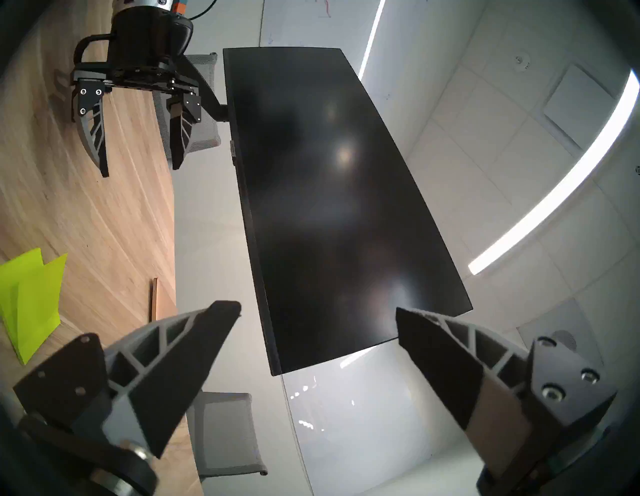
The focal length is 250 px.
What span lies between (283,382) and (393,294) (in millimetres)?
2171

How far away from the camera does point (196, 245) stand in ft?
9.000

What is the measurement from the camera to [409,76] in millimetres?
1976

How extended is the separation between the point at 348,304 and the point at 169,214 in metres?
0.682

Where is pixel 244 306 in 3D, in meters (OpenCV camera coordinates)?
(-0.759, 0.673, 2.496)

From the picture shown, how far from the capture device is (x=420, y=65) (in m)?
1.904

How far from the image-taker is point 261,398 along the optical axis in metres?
2.031

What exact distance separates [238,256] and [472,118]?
2.748 m

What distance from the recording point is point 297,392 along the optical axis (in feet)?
6.965

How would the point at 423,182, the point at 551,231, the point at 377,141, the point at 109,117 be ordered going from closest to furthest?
the point at 109,117, the point at 377,141, the point at 551,231, the point at 423,182

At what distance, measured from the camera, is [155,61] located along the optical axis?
0.196 m

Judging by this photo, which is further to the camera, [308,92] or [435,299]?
[308,92]

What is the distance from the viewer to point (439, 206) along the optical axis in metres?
2.435

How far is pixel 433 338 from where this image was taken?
0.272 feet

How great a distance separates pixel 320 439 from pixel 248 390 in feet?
2.523

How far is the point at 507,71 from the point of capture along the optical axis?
5.011 ft

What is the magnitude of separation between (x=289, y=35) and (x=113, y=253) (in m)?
1.878

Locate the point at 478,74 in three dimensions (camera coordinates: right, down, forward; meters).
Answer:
(1.391, -1.445, 1.783)

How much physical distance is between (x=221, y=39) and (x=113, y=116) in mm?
1600

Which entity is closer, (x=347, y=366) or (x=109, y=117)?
(x=109, y=117)

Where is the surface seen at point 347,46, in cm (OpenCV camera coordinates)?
(23.6, -148.5, 167.3)

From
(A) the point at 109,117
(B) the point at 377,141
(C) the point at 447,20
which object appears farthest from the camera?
(C) the point at 447,20

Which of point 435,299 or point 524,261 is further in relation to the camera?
point 524,261
